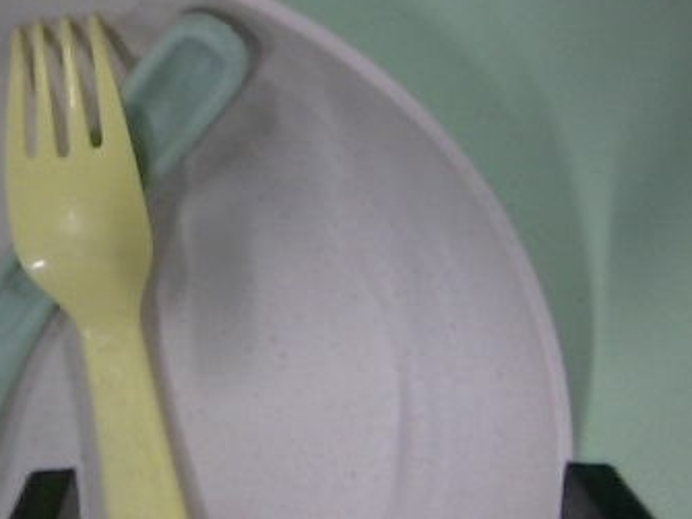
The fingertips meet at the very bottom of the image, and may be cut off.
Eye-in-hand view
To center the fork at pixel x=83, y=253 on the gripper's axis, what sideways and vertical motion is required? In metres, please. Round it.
0.04 metres left, then 0.04 metres up.
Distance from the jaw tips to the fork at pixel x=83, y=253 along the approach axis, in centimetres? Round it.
2 centimetres.
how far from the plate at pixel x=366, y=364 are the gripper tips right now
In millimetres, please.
40 millimetres.
